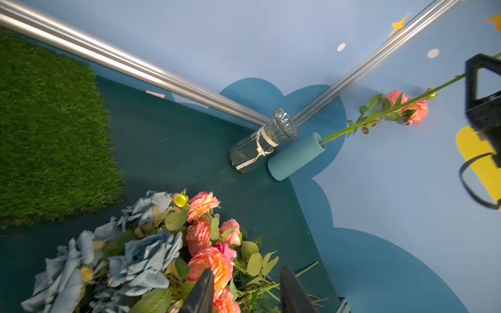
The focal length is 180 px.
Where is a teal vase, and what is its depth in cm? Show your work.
Pixel: (295, 157)
Edge pixels: (270, 173), (321, 137)
Span in pixels = sqrt((321 - 270)**2 + (173 - 137)**2) = 62 px
Actual span ~ 22.1 cm
Depth = focal length * actual span / span in pixels = 180 * 22.1 / 62 = 64.2 cm
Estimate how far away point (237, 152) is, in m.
0.534
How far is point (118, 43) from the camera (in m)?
0.360
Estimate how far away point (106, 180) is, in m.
0.305
